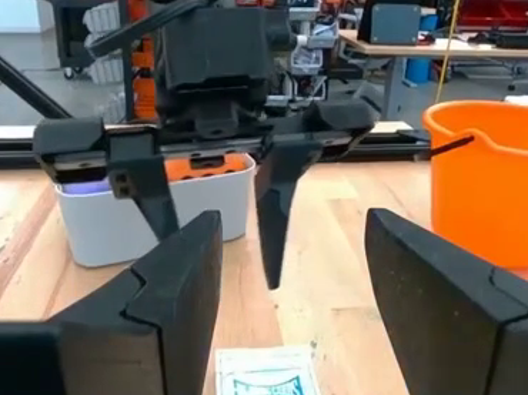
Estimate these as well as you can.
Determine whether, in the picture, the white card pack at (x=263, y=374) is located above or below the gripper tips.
The white card pack at (x=263, y=374) appears below the gripper tips in the picture.
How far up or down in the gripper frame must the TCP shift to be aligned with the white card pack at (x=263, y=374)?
It's 20.8 cm down.
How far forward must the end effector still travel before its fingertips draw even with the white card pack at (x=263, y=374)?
I'd say 15.2 cm.
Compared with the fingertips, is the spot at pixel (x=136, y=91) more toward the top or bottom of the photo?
The spot at pixel (x=136, y=91) is closer to the top edge than the fingertips.
